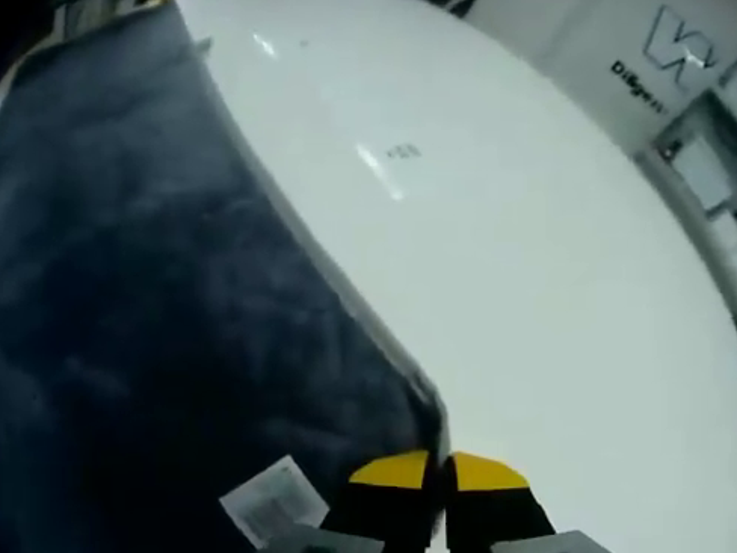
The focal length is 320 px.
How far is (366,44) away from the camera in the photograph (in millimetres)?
310

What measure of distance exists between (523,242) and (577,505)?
16.9 cm

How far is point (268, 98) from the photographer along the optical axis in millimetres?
204

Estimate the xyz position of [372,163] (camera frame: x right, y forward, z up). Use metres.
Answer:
(0.000, 0.192, 0.070)

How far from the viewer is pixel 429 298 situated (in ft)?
0.498

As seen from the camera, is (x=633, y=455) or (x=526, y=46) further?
(x=526, y=46)

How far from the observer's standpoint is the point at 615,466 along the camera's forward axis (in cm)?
12.5

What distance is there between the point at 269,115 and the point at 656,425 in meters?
0.363

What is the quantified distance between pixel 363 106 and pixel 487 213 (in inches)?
5.02

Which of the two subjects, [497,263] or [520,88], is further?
[520,88]

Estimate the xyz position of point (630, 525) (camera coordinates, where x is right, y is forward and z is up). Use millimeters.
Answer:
(158, 103, -158)

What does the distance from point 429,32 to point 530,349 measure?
1.768 feet

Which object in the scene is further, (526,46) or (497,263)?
(526,46)

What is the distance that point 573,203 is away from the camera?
0.251 metres

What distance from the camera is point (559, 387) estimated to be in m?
0.145

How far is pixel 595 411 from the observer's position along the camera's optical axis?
14.2 cm

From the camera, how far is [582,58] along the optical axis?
1454 mm

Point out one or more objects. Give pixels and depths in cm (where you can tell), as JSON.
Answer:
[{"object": "white table", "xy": [561, 280], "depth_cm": 18.8}, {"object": "small white label", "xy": [278, 500]}]
